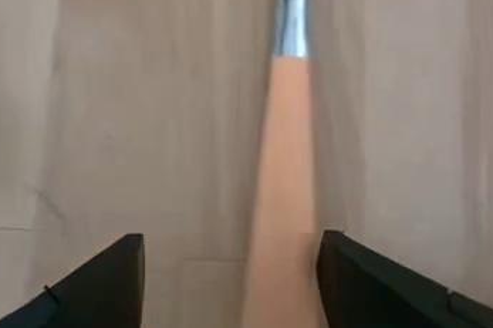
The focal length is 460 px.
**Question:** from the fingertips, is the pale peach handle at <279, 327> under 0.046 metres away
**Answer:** Yes.

